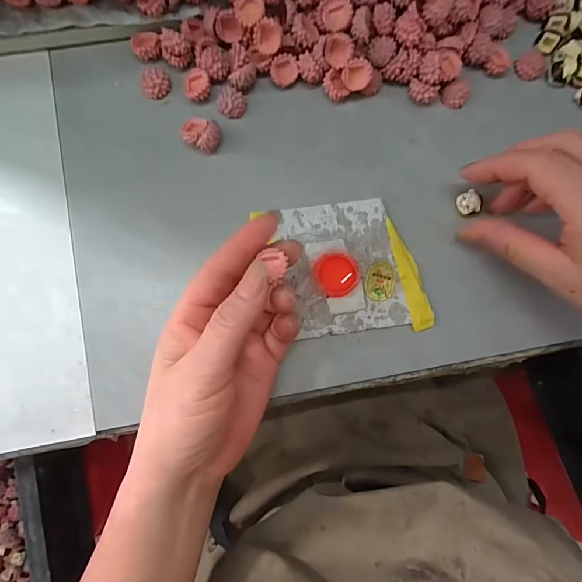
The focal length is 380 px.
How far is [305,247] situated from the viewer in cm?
25.8

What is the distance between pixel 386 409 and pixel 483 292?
0.140 meters

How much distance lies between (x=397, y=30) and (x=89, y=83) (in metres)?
0.216

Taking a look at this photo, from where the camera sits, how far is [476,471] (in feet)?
1.182

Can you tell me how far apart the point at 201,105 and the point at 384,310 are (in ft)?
0.636

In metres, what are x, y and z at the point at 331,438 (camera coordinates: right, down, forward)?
(0.036, 0.136, 0.342)

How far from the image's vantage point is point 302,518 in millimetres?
256

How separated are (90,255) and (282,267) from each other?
141mm

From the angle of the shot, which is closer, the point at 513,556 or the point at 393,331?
the point at 513,556

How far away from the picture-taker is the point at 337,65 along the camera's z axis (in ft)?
0.874

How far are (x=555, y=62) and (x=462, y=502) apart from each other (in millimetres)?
319

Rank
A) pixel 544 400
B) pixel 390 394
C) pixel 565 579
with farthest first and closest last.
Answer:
pixel 544 400
pixel 390 394
pixel 565 579

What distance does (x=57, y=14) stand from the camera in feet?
0.816

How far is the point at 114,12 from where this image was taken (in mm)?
255

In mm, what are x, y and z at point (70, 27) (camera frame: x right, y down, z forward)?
(-152, -180, 253)

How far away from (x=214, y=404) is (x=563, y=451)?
61.6 centimetres

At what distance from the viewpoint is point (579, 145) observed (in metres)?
0.219

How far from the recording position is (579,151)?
21.7cm

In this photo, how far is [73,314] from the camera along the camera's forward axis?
0.239 m

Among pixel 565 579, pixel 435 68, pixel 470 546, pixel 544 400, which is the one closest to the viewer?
pixel 565 579

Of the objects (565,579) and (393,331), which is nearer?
(565,579)

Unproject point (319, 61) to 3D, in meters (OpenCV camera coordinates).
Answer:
(0.018, -0.156, 0.262)
